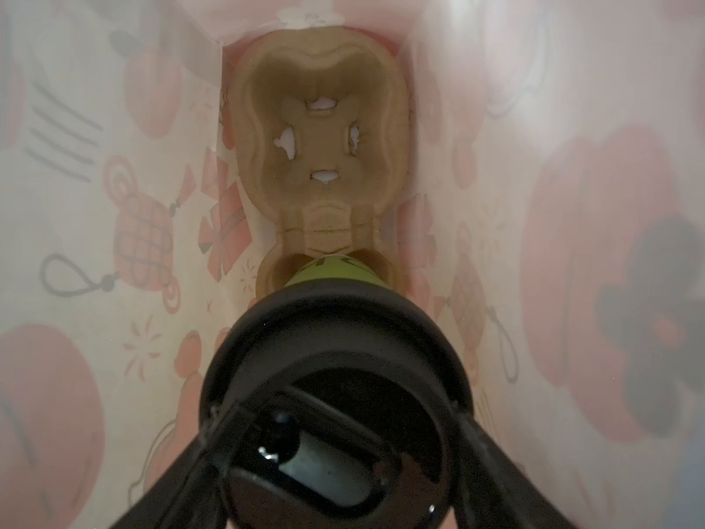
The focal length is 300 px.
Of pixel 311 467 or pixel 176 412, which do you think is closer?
pixel 311 467

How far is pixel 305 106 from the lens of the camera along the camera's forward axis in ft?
0.634

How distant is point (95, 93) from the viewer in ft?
0.286

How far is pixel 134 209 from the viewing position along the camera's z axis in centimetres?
10.7

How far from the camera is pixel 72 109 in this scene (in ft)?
0.262

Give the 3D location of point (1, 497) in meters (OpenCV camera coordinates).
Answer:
(-0.079, 0.049, 0.066)

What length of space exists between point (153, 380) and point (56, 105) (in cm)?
9.5

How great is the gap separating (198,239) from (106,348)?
0.238 feet

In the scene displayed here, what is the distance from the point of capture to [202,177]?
0.514 feet

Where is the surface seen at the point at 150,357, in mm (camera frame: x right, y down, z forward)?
(-82, 35, 118)

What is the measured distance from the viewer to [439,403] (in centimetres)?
7.2

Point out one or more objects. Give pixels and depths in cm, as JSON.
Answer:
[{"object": "carrier", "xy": [319, 138], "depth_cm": 20.0}]

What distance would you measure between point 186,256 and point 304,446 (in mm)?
111

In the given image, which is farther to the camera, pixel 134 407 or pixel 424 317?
pixel 134 407

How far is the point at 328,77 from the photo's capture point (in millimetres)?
173

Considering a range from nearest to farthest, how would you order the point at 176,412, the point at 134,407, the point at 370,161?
the point at 134,407, the point at 176,412, the point at 370,161

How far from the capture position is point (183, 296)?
14.1 centimetres

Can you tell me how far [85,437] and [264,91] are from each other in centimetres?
17.1
